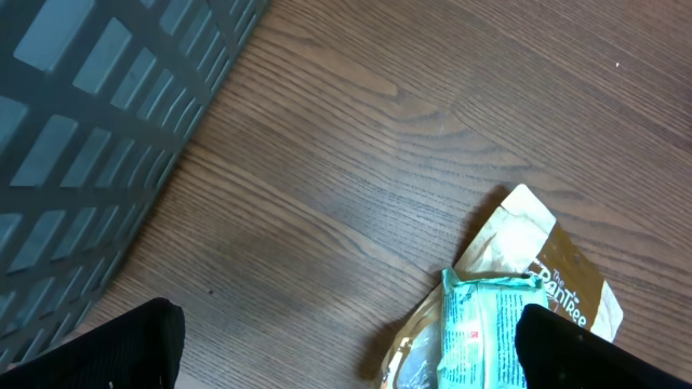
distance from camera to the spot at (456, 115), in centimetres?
Somewhere near 29.7 cm.
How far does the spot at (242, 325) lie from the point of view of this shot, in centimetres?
Its depth is about 27.7 cm.
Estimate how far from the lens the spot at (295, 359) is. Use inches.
I'd estimate 11.0 in.
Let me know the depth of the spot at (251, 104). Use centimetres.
28.2 cm.
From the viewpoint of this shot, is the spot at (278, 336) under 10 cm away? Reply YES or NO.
NO
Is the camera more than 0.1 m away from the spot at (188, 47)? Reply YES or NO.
YES
